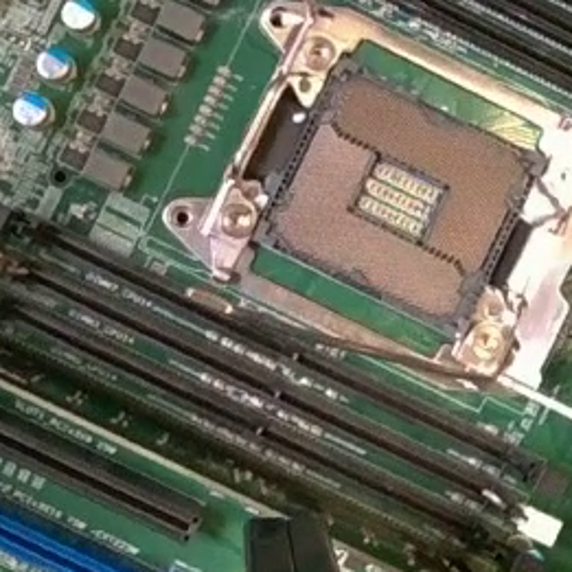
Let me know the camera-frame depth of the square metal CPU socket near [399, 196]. The square metal CPU socket near [399, 196] sits about 220mm away.
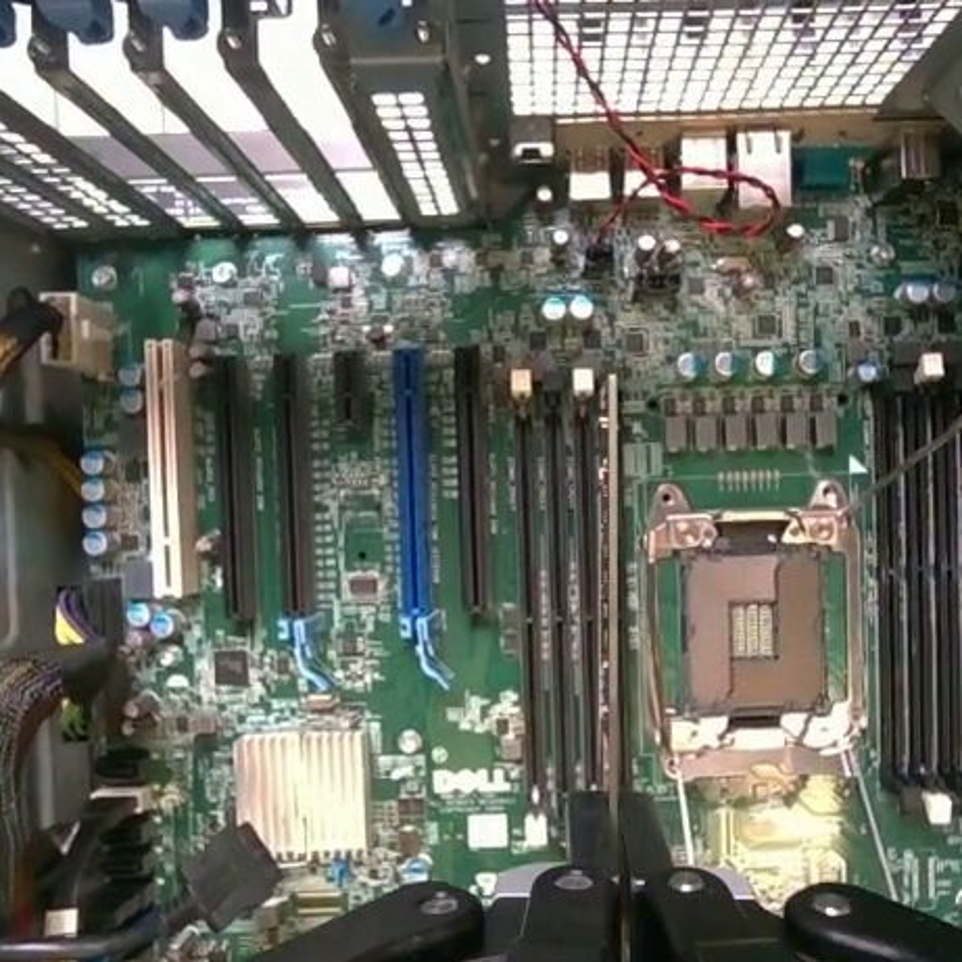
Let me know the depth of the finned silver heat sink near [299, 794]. The finned silver heat sink near [299, 794] sits about 281mm away.
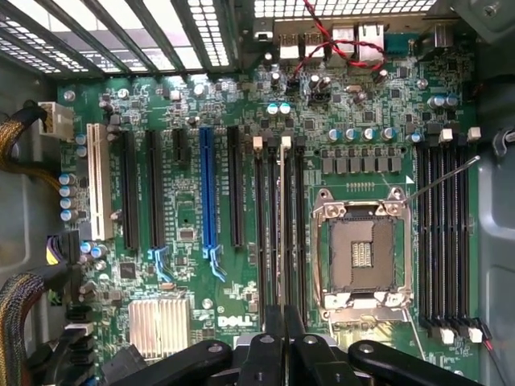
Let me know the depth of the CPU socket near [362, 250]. The CPU socket near [362, 250] sits about 245mm away.
